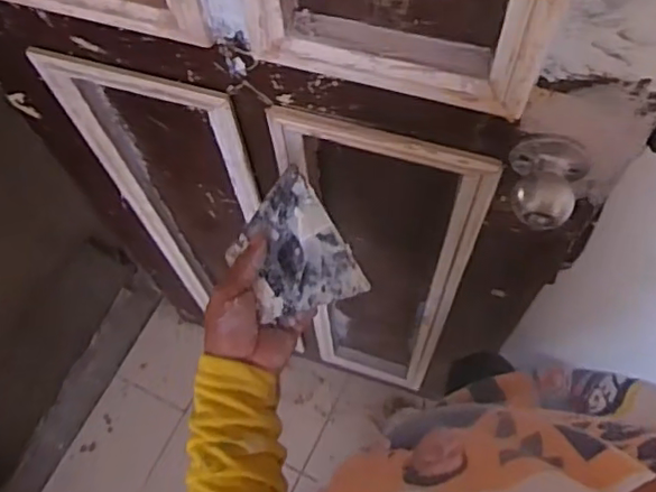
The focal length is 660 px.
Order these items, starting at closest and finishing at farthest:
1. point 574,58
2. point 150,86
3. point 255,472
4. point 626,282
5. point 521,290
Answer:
point 574,58 → point 255,472 → point 150,86 → point 521,290 → point 626,282

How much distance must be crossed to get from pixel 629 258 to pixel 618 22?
2.088 feet

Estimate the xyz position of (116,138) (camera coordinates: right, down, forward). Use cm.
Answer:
(-27.5, -14.0, 85.6)

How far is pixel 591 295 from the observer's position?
3.379 feet

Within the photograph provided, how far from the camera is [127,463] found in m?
1.67

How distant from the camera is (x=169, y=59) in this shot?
2.064 feet

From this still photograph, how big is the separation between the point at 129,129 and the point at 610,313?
0.75 meters

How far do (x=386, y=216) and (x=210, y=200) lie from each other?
0.26 meters

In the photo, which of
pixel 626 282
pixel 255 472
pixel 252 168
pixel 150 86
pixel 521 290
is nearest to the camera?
pixel 255 472

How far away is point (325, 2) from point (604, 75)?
0.22 metres

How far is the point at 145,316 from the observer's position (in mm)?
1736

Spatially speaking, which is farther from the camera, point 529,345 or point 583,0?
point 529,345

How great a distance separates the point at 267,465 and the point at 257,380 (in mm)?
67

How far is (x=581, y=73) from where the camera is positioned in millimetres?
472

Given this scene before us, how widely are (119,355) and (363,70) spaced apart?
54.67 inches

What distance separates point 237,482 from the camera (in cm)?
52.3

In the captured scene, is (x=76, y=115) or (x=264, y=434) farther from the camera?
(x=76, y=115)

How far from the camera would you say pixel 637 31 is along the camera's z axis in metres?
0.42

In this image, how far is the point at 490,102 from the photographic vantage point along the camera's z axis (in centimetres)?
51.3

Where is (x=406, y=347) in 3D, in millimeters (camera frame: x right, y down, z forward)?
(151, 196, 1293)

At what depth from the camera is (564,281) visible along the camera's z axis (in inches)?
41.92

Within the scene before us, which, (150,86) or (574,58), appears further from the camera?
(150,86)

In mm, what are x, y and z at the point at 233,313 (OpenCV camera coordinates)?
(-79, 56, 559)
